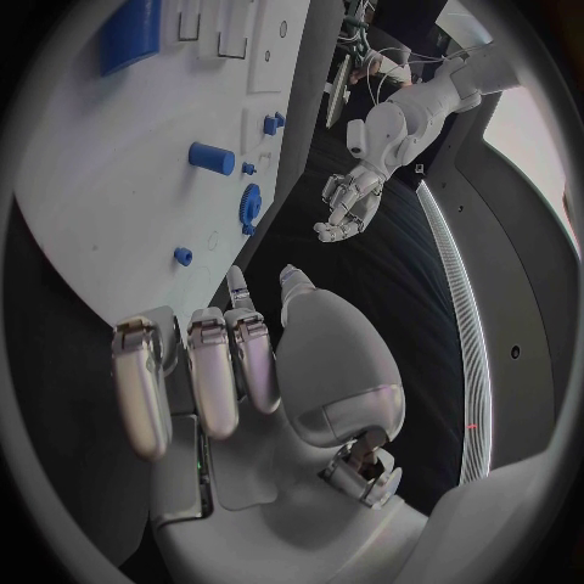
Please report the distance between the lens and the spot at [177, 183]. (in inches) Roughly 4.1 inches.
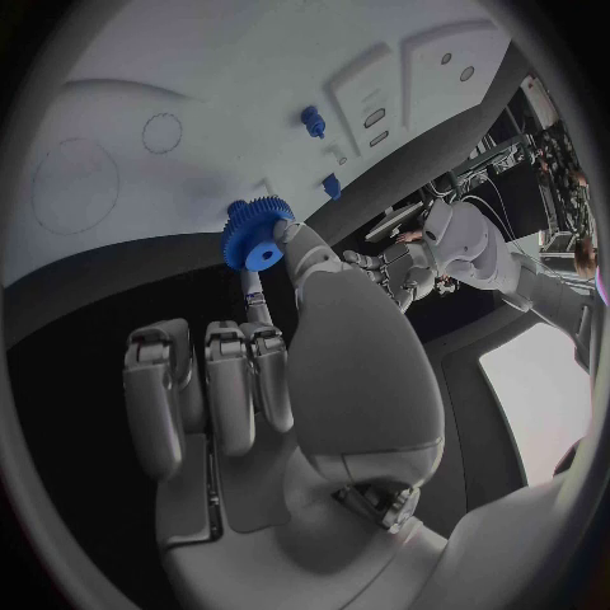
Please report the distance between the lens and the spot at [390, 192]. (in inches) Roughly 15.4 inches.
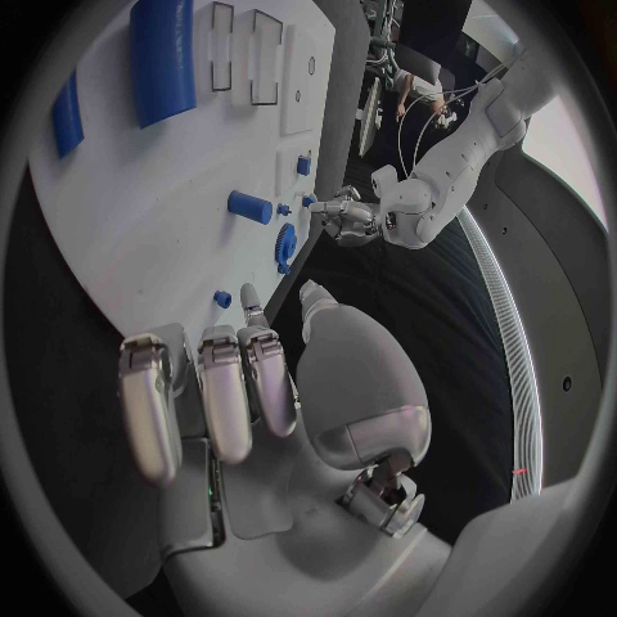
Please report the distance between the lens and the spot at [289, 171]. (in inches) Roughly 8.5 inches.
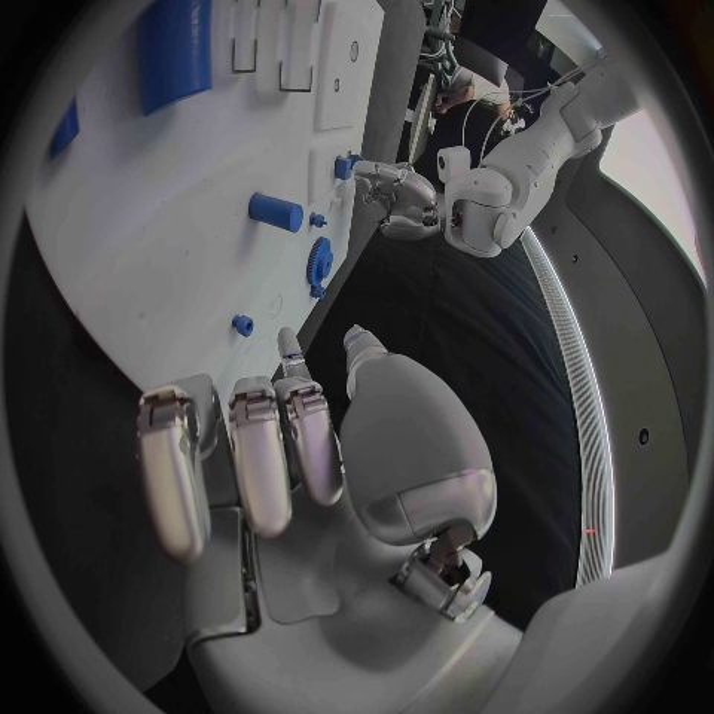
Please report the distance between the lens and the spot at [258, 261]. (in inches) Roughly 6.0 inches.
